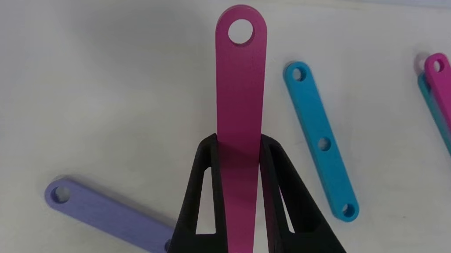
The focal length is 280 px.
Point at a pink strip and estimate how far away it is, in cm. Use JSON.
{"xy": [240, 88], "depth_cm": 11.0}
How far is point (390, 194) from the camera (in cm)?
21.5
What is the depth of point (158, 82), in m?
0.179
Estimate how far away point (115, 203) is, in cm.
16.9
